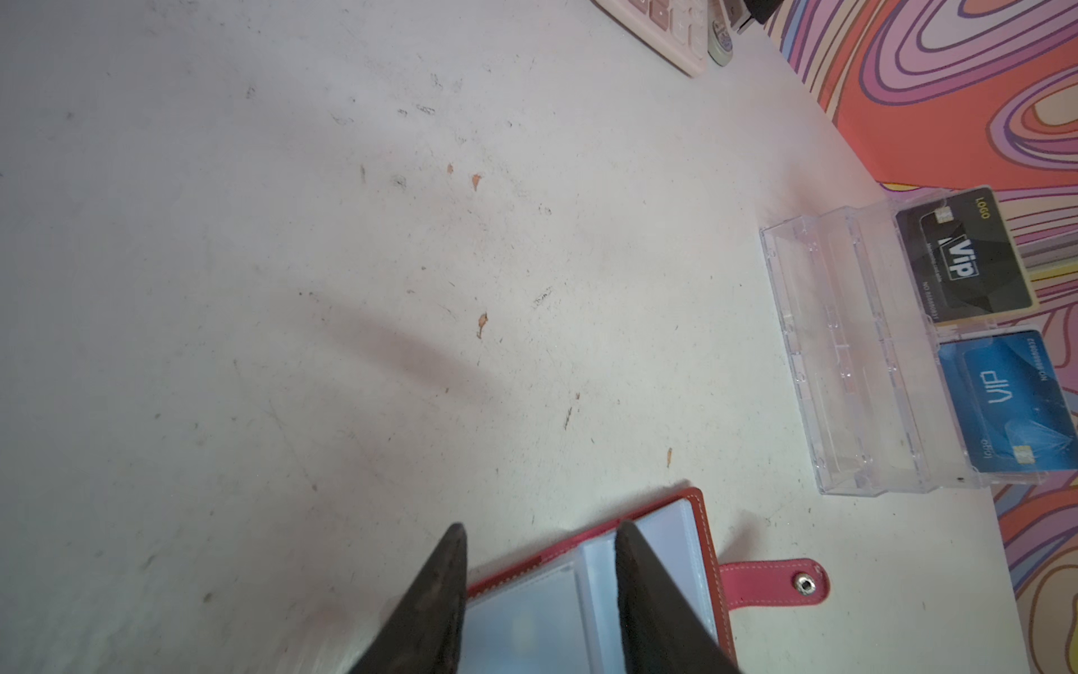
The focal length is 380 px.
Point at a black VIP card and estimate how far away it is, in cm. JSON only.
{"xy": [956, 240], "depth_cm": 27.1}
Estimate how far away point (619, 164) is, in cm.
23.5
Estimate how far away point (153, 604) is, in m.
0.10
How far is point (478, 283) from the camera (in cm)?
16.3
